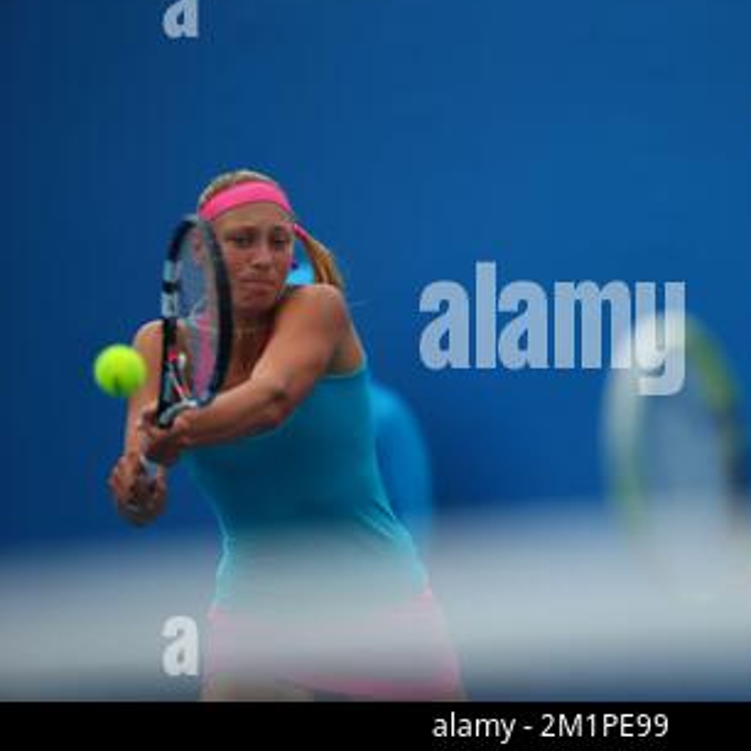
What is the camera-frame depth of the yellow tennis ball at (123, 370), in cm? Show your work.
Edges: (92, 371), (147, 371)
True span across the view ≈ 7.4 cm
Span in pixels = 147 − 92 = 55 px
Focal length ≈ 4830 px
Distance from the camera = focal length × true span / span in pixels = 4830 × 7.4 / 55 = 649.9 cm
